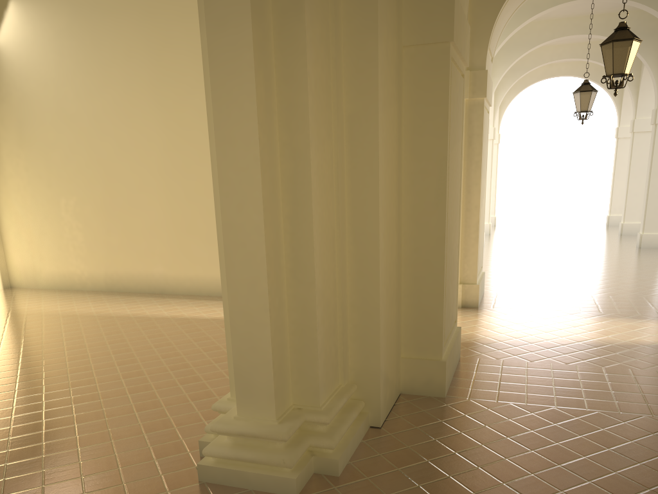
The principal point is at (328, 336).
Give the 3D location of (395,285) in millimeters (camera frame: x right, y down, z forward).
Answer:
(682, -522, 5772)

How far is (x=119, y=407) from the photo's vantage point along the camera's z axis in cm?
624

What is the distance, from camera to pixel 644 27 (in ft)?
51.8

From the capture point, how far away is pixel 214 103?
401 cm

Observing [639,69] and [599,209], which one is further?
[599,209]

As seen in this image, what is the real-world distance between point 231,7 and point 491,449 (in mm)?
4046

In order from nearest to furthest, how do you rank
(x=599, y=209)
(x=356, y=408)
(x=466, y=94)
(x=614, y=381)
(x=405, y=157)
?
1. (x=356, y=408)
2. (x=405, y=157)
3. (x=614, y=381)
4. (x=466, y=94)
5. (x=599, y=209)

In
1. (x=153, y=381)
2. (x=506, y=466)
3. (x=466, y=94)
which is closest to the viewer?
(x=506, y=466)

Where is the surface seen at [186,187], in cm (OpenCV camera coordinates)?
(-295, -308, 1162)

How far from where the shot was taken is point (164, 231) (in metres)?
12.1

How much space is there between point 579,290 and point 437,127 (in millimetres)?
7280

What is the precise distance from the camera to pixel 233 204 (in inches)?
164

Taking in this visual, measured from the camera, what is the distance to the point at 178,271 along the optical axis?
1223cm

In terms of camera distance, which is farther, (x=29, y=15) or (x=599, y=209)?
(x=599, y=209)

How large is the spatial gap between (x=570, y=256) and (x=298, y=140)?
13669mm

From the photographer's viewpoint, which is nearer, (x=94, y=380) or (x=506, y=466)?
(x=506, y=466)

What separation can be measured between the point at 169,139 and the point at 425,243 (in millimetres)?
7642

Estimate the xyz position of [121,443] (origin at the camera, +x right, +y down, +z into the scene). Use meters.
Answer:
(-1.98, 1.02, 5.37)

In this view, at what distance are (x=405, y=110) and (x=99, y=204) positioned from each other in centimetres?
900

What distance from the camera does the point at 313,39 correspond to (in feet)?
13.6

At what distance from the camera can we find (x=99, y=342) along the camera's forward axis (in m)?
8.83

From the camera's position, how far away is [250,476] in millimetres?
4470

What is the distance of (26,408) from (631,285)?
11379mm
